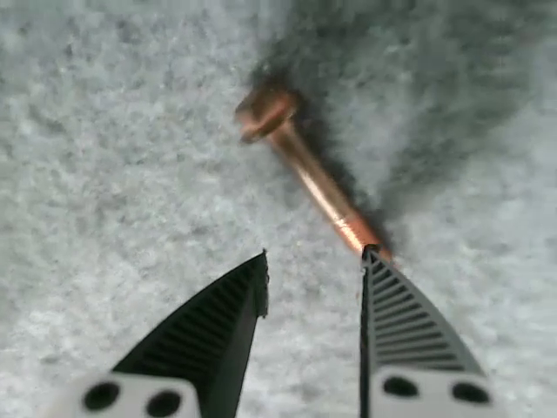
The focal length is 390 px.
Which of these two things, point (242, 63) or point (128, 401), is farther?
point (242, 63)

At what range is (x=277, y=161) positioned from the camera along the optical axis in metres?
0.130

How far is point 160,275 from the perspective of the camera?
159 mm

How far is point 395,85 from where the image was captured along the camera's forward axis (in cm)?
11.5

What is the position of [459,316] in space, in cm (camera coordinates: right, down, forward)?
(6.8, 4.0, 14.9)

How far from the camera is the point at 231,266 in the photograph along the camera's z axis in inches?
5.99

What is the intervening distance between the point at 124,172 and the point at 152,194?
0.47 inches

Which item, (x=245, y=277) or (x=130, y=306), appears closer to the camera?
(x=245, y=277)

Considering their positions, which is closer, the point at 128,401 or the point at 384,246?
the point at 128,401

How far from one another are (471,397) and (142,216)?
11.9 cm

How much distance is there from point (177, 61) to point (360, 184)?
2.74 inches

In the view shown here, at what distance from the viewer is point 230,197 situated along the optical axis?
0.455ft

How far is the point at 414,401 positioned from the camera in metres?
0.070

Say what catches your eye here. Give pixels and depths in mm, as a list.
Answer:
- copper bolt (305,170): 128 mm

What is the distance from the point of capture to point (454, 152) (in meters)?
0.122

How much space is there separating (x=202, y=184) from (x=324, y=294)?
0.063m

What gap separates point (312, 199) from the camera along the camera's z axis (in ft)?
0.440

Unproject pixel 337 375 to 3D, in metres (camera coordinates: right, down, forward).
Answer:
(0.025, 0.072, 0.172)
